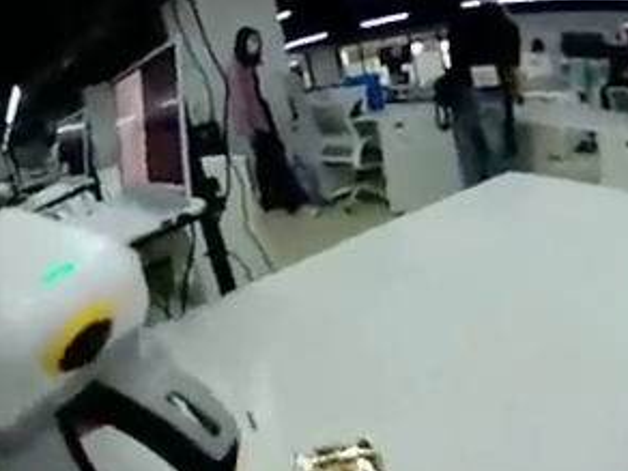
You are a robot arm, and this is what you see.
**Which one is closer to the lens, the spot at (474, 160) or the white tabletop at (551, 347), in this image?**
The white tabletop at (551, 347).

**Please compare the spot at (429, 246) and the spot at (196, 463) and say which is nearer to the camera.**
The spot at (196, 463).

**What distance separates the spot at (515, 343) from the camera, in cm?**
~41.3 cm.

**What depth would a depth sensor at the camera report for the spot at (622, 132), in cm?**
~182.2 cm.

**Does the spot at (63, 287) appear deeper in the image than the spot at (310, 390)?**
Nope.

